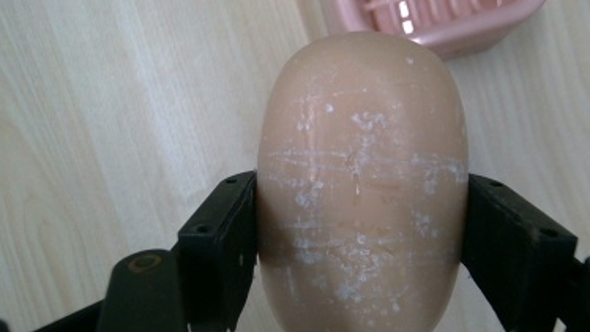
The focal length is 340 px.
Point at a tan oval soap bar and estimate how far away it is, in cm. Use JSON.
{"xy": [363, 171], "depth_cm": 7.6}
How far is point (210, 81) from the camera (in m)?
0.16
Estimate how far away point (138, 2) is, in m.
0.16
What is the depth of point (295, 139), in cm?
7.8
